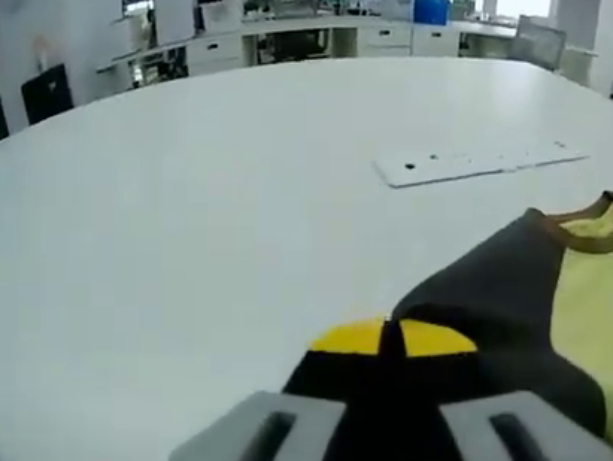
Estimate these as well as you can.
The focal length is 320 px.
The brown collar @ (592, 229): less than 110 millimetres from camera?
nope
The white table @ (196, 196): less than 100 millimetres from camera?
nope
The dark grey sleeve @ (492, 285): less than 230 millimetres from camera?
yep
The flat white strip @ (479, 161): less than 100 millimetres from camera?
nope
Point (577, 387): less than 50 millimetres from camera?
nope
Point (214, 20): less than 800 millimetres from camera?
nope
